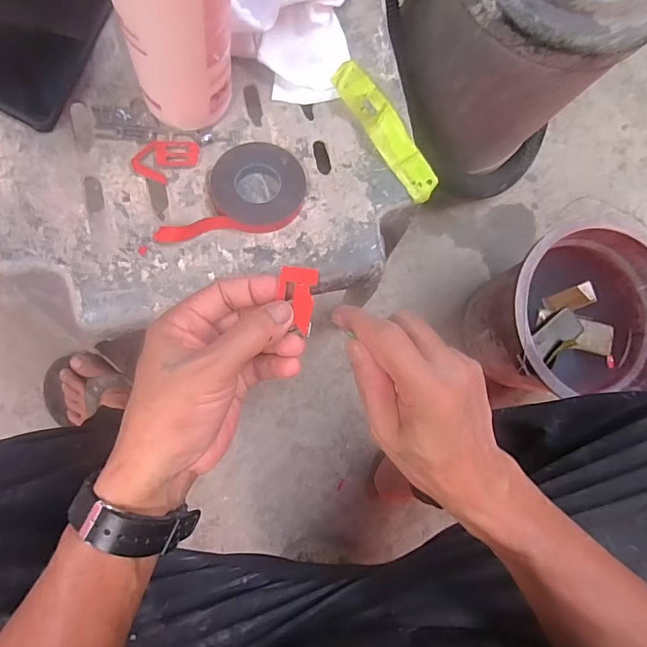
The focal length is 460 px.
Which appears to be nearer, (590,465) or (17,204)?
(17,204)

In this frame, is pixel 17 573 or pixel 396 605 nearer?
pixel 17 573

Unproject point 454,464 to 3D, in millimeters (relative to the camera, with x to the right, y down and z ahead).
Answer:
(78, 85, 273)

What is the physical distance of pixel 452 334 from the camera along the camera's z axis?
85.5 centimetres

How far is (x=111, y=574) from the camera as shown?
9.41 inches

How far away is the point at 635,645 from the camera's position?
0.28m

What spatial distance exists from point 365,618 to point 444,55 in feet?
2.10

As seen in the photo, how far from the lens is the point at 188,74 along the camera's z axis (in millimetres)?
352

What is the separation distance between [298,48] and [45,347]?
0.57 meters

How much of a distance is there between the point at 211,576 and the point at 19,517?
0.501 ft

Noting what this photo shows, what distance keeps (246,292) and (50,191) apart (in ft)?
0.70

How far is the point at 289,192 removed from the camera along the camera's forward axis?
0.41 m

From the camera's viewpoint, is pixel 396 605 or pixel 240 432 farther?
pixel 240 432

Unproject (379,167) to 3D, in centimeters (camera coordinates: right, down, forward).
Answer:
(5.0, -14.1, 42.2)

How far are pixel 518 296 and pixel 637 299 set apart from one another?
0.25m

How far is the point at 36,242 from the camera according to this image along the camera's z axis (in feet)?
1.16

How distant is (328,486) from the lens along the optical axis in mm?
770

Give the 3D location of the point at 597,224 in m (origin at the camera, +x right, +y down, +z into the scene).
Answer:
(0.391, -0.141, 0.678)

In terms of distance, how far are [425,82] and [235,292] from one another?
1.751ft

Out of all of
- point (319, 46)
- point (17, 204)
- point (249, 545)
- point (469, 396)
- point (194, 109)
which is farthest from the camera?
point (249, 545)

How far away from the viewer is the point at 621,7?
1.709ft

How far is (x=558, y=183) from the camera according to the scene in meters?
0.91

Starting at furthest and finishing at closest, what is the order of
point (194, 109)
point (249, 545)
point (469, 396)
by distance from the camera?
point (249, 545) → point (194, 109) → point (469, 396)
